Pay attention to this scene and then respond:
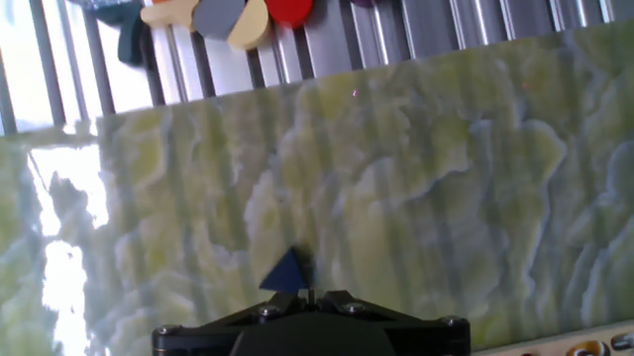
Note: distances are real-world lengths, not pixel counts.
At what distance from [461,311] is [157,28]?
1.081 feet

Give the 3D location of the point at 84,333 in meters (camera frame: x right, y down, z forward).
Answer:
(-0.185, 0.126, 0.354)

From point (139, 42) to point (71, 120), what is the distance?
82 millimetres

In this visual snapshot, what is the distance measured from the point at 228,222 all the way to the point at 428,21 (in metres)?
0.225

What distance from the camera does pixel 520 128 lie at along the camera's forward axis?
0.354 meters

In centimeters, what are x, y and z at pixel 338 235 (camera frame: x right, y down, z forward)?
(1.4, 4.9, 35.4)

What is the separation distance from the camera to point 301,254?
1.162 feet

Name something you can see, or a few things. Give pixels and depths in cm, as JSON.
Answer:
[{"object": "green-and-cream marbled mat", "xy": [397, 178], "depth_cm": 35.4}]

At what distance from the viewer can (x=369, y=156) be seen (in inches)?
13.95

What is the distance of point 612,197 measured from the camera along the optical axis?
1.162 ft

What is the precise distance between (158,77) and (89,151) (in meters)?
0.080

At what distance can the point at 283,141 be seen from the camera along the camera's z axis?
35.4cm

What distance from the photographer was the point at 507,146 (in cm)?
35.4

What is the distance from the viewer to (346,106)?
355 mm

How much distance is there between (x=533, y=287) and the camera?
35.4 centimetres
